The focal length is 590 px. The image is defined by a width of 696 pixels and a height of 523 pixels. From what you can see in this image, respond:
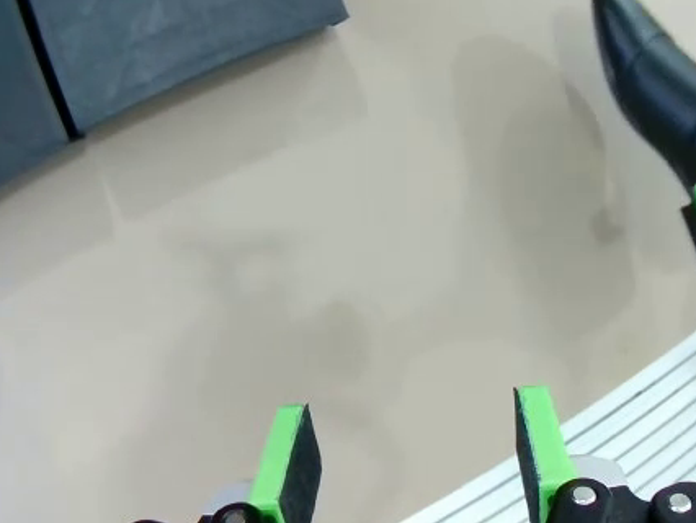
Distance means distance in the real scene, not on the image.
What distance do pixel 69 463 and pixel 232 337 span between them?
0.584 feet

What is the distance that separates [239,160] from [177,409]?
202 mm

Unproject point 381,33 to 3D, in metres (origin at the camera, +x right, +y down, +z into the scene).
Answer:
(0.026, -0.195, 0.481)

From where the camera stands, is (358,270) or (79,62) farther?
(358,270)

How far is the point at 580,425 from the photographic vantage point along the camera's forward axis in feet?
2.13

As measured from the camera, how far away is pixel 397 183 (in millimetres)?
481

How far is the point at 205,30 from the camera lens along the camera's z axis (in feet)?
1.29

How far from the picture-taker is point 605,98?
514mm

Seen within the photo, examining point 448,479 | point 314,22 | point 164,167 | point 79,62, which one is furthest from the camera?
point 448,479

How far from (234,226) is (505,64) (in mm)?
276

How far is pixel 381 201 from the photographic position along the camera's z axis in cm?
47.9

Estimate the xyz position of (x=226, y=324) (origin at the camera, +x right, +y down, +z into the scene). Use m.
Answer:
(-0.096, 0.049, 0.458)

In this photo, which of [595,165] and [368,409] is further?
[595,165]

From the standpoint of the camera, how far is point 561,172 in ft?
1.66

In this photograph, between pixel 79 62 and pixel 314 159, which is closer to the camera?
pixel 79 62

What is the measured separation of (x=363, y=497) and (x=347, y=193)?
0.829 feet

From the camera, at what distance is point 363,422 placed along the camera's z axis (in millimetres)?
473

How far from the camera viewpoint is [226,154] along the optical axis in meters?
0.46

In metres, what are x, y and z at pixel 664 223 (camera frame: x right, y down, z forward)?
(0.308, -0.038, 0.522)

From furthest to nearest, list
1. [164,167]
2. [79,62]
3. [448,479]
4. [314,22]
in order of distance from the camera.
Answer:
[448,479] > [164,167] > [314,22] > [79,62]

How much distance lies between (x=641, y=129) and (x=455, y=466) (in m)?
0.32

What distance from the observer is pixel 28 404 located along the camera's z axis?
43.0cm

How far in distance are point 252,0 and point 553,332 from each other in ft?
1.22
